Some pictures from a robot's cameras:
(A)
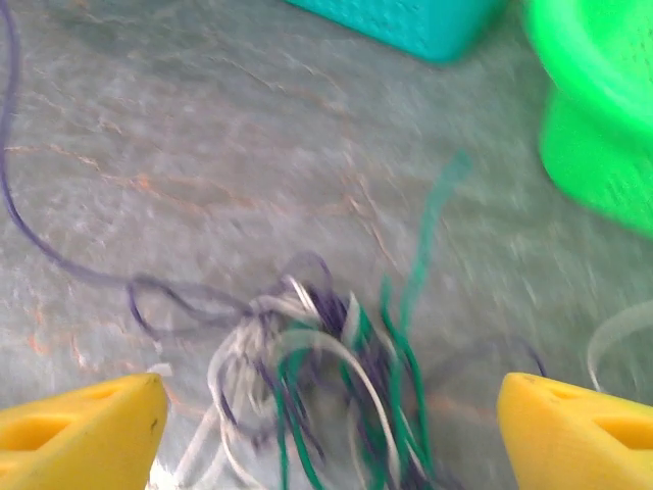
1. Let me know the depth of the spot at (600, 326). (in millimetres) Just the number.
181
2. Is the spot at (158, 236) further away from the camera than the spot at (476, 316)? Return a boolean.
True
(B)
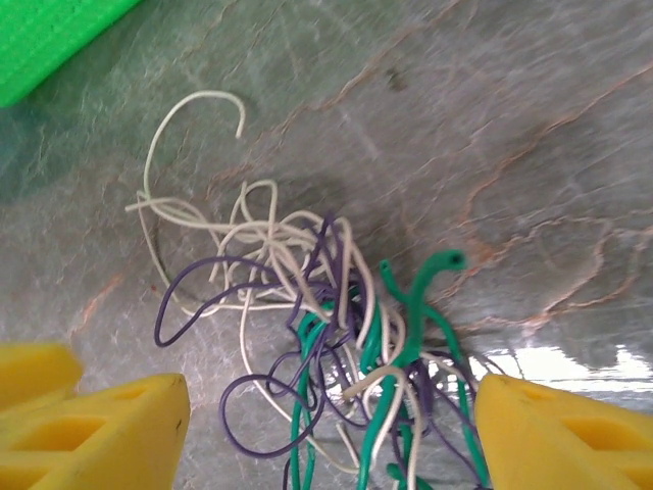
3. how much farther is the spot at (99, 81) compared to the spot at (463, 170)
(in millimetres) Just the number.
70
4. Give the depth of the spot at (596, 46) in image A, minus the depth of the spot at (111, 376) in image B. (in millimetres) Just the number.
-117
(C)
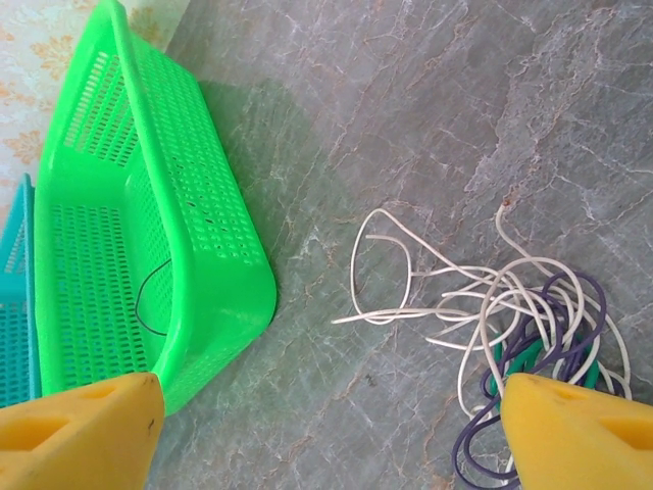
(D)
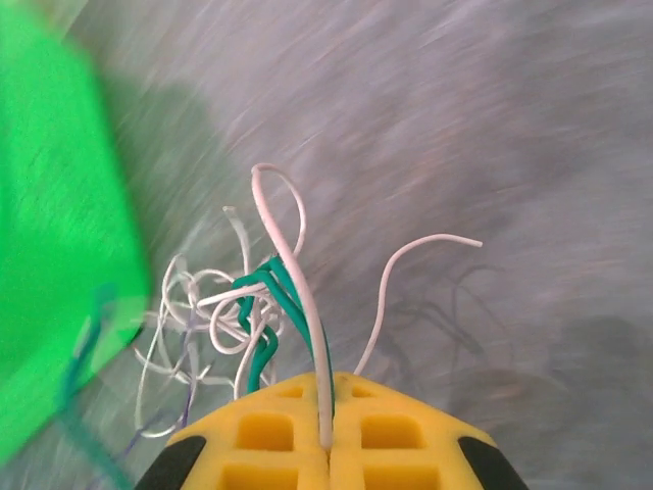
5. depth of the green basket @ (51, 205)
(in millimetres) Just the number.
198
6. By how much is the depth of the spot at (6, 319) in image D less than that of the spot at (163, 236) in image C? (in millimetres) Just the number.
261
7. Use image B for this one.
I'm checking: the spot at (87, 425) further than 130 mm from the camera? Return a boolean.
False
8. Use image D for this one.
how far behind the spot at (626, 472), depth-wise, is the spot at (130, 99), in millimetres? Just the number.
210
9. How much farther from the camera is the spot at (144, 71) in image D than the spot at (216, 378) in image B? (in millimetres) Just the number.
124
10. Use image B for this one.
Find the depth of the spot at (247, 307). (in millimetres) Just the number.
162
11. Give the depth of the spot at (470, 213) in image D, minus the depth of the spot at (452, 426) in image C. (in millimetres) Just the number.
-47
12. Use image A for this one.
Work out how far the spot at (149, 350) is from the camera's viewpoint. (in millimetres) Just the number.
197
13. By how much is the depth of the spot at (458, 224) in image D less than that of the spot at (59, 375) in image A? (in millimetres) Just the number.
44
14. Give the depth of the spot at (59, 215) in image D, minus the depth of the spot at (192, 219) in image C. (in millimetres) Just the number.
-53
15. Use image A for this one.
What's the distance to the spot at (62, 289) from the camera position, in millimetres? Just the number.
213
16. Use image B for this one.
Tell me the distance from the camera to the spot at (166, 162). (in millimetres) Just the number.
184
